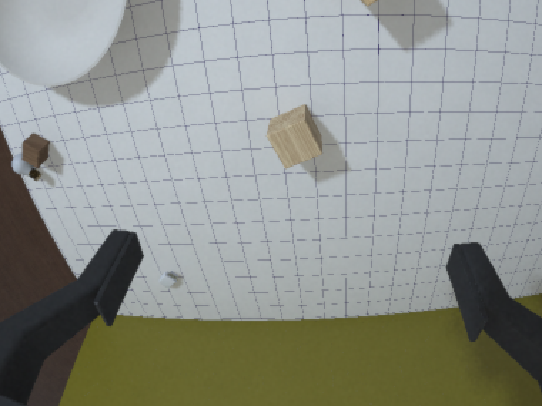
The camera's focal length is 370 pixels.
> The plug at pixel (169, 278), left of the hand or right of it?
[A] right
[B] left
[B]
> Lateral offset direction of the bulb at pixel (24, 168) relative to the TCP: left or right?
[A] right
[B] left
[B]
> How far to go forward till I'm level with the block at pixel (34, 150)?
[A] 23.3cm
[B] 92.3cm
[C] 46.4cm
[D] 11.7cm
[A]
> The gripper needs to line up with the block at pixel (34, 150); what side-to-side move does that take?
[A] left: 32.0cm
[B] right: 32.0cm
[A]
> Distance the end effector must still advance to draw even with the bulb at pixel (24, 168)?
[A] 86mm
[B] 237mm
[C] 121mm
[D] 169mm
[B]
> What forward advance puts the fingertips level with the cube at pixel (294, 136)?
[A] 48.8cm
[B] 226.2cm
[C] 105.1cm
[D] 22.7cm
[D]
